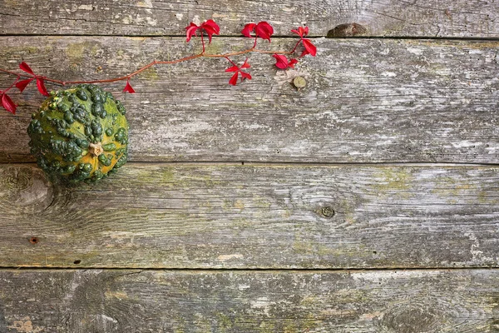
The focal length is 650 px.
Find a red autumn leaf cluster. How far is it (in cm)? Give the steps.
Pixel: (203, 28)
Edges: (185, 31), (219, 27)
Apparent size = √((219 - 185)² + (31 - 27)²) = 34 px
True size ≈ 4.2 cm
Distance = focal length · true size / apparent size = 650 · 4.2 / 34 = 80.3 cm
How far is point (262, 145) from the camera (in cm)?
84.3
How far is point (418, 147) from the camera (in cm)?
84.9
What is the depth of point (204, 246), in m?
0.840
